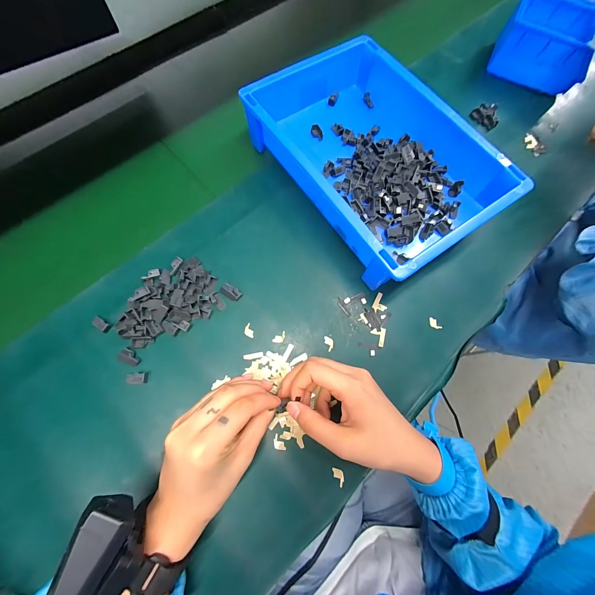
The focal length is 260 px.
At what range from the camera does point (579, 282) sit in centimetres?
35.1

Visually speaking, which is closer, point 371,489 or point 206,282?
point 206,282

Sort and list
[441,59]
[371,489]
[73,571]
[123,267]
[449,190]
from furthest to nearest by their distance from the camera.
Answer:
[441,59] > [371,489] > [449,190] > [123,267] > [73,571]

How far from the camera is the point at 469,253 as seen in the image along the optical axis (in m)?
0.354

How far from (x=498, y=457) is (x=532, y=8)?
1.176 m

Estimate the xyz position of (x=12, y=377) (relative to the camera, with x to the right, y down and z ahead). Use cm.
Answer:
(-32.0, 9.0, 29.4)

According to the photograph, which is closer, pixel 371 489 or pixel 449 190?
pixel 449 190

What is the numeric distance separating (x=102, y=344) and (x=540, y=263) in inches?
28.36

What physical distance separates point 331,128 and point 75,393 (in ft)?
1.544

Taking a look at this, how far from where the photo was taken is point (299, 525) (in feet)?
0.833

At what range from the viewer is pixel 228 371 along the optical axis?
28.8 cm

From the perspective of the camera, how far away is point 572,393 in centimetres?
96.6

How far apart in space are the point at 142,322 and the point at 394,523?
1.406ft

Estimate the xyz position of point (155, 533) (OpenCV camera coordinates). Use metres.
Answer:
(-0.110, 0.183, 0.203)

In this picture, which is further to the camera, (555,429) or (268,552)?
(555,429)

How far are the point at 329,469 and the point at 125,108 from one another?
585mm

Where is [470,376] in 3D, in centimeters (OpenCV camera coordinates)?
(65.5, 29.7, 98.9)

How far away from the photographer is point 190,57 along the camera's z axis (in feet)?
1.470

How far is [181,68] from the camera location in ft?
1.442

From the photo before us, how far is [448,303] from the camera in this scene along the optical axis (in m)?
0.330

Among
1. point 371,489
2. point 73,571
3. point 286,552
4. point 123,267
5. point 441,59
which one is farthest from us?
point 441,59

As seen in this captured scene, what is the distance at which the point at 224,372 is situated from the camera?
0.945ft

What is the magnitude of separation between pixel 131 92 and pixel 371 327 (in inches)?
20.18
